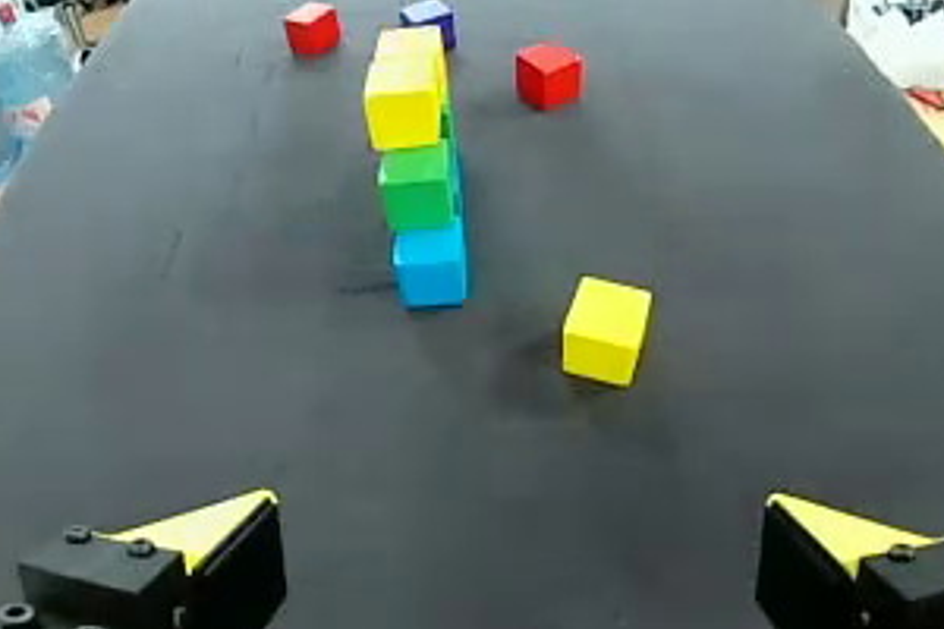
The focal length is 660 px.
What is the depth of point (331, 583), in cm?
22.7
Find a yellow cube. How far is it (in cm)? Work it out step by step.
Pixel: (608, 312)
Edge pixels: (592, 379), (616, 285)
Span in the image = sqrt((616 - 592)^2 + (379 - 285)^2) = 97 px
Actual span: about 4.2 cm
Distance from the camera = focal length * actual span / span in the image = 660 * 4.2 / 97 = 28.6 cm
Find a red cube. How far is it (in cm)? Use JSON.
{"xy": [545, 67], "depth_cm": 40.1}
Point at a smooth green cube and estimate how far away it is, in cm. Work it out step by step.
Pixel: (413, 177)
Edge pixels: (414, 148), (422, 226)
Span in the image = sqrt((422 - 414)^2 + (226 - 148)^2) = 78 px
Actual span: about 3.5 cm
Distance from the camera = focal length * actual span / span in the image = 660 * 3.5 / 78 = 29.6 cm
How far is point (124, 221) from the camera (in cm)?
36.6
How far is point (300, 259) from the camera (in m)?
0.34
